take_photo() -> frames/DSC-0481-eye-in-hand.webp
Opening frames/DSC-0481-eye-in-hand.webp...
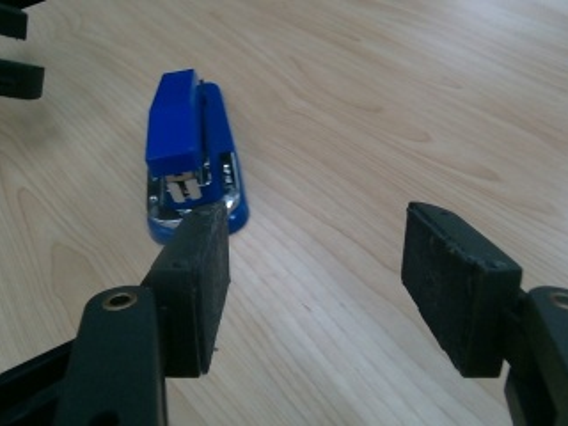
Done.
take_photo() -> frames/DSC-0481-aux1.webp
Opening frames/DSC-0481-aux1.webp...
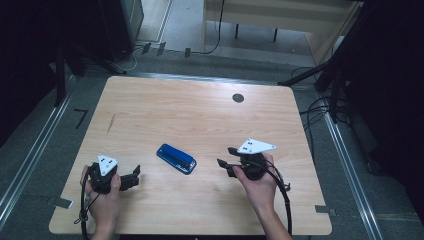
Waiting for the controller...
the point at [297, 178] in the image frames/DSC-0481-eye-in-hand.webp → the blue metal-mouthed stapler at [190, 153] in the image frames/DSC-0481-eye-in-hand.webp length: 8 centimeters
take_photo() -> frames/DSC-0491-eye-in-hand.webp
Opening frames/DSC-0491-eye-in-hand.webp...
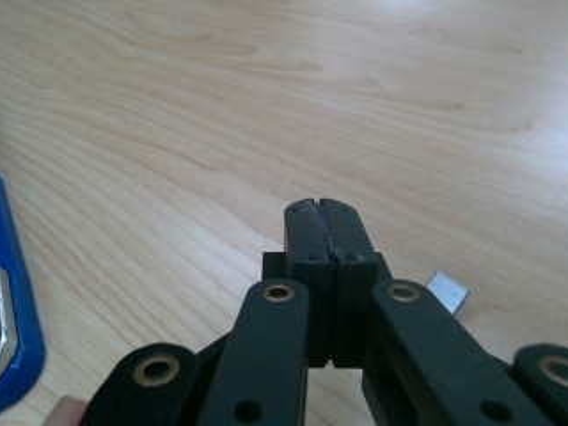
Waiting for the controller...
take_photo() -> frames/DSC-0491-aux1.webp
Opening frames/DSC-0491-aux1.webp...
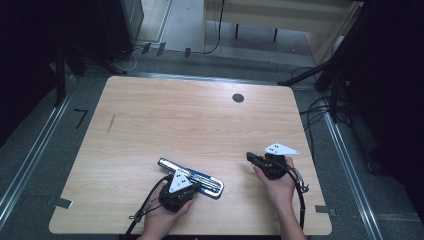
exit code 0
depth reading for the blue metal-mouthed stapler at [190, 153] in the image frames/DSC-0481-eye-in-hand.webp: 19 centimeters
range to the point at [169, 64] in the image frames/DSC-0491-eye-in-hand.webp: 26 centimeters
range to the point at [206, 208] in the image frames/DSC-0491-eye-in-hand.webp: 18 centimeters
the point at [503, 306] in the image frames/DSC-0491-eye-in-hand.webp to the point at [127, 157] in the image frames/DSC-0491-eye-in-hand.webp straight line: 19 centimeters
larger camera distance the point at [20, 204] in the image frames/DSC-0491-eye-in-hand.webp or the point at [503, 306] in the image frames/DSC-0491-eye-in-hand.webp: the point at [20, 204] in the image frames/DSC-0491-eye-in-hand.webp
